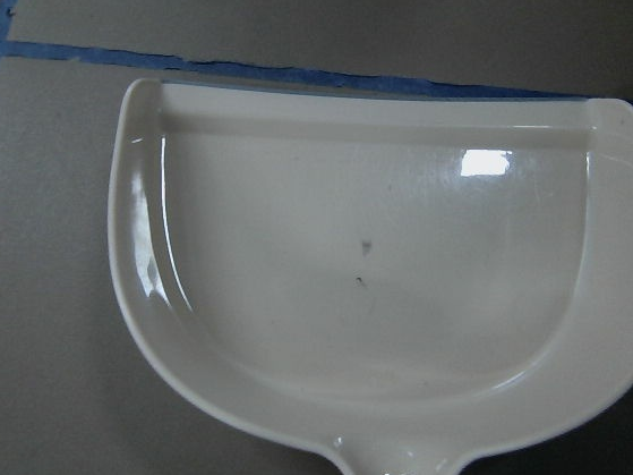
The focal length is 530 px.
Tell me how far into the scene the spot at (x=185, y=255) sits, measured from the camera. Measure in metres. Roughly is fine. 0.25 m
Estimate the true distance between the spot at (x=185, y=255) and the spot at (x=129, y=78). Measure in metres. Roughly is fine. 0.10 m
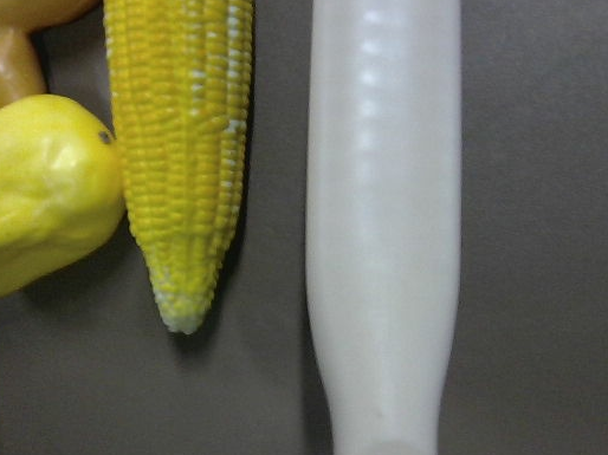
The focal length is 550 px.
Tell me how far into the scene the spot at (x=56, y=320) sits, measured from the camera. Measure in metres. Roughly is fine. 0.24 m
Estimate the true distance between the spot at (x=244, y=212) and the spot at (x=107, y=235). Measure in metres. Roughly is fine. 0.05 m
